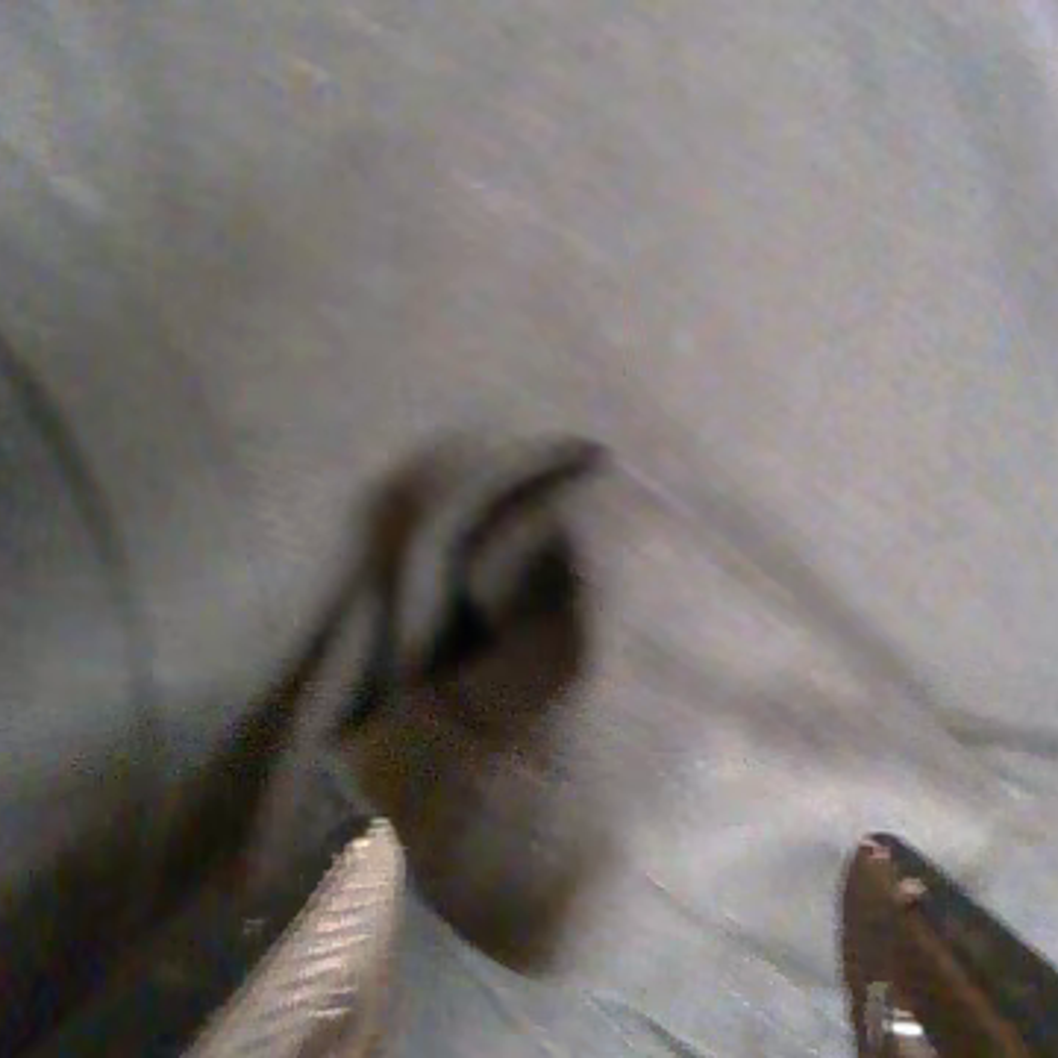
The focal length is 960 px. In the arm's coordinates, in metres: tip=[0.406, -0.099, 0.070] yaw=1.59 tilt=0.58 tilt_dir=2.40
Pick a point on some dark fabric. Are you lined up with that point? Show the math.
Dark fabric: pixel (1006, 386)
Where the gripper would land: (444, 709)
Offset right in the image ≈ 0.130 m
Offset up in the image ≈ 0.061 m
Image right, in the arm's axes = (cos(yaw), sin(yaw)) = (cos(1.59), sin(1.59)) = (-0.019, 1.000)
Image up, in the arm's axes = (-sin(yaw), cos(yaw)) = (-1.000, -0.019)
Move = offset right × image right + offset up × image up = 0.130 × (-0.019, 1.000) + 0.061 × (-1.000, -0.019) = (-0.063, 0.129) m
Goal = tip + move = (0.406, -0.099) + (-0.063, 0.129) = (0.343, 0.030) m
Distance to move = √((-0.063)² + 0.129²) = 0.144 m
Lined up (within 0.02 m)? 0.144 ≥ 0.02, so no
